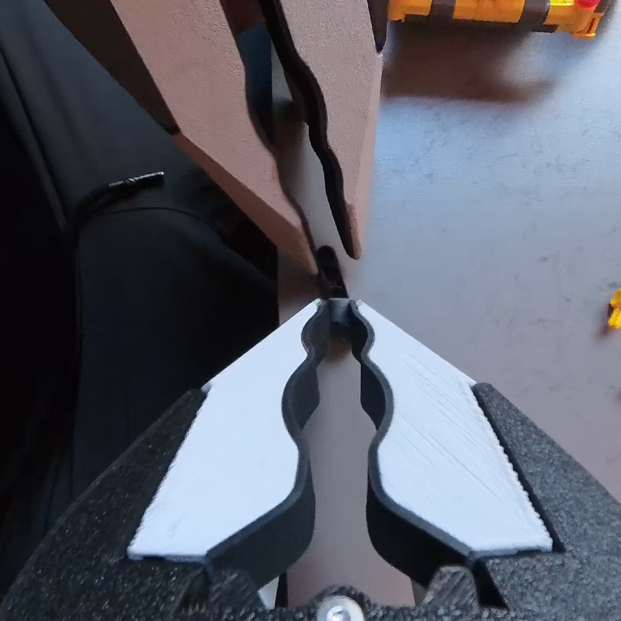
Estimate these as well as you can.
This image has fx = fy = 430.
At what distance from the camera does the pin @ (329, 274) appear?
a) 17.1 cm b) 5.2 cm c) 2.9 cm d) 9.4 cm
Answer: a
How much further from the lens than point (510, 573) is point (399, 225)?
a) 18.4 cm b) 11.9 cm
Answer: b
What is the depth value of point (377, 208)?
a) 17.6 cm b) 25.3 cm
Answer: a
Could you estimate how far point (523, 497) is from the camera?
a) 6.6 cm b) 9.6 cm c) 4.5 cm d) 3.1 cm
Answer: a
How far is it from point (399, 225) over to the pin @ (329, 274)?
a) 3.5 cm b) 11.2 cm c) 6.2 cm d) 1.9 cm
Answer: a
